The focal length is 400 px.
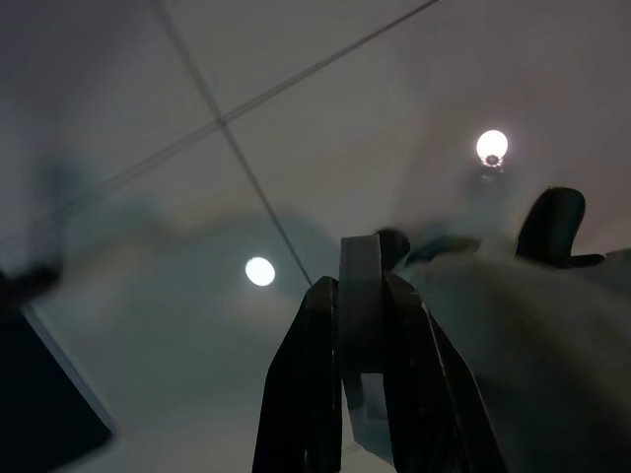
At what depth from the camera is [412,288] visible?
0.095 m

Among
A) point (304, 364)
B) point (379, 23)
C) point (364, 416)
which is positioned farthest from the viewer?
point (379, 23)

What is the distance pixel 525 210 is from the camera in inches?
24.98

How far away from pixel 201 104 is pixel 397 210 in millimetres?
356

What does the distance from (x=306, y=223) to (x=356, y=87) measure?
0.743 feet

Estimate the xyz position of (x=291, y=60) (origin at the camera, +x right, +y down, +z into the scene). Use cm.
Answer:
(-4.3, -27.2, 62.1)

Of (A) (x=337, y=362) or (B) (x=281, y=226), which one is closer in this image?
(A) (x=337, y=362)

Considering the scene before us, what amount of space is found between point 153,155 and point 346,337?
663 millimetres

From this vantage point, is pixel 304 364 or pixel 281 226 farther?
pixel 281 226

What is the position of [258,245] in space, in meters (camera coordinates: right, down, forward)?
(-0.100, 0.015, 0.673)

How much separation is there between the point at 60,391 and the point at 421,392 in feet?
2.837

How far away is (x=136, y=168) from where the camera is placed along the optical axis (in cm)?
68.2

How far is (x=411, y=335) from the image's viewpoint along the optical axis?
78 mm

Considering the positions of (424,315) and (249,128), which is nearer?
(424,315)

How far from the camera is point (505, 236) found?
641 mm

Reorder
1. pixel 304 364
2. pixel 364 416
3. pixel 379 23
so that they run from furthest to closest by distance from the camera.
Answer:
pixel 379 23 → pixel 364 416 → pixel 304 364

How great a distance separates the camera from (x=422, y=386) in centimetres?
6.9

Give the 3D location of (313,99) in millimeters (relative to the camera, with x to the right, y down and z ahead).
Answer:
(-9, -215, 628)

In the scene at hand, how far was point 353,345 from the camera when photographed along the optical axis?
0.090 m

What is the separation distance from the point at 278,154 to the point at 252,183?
0.063 meters

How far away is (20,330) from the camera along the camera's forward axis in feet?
2.383

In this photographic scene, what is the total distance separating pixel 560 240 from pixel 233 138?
524 millimetres

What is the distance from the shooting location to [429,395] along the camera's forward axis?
68mm
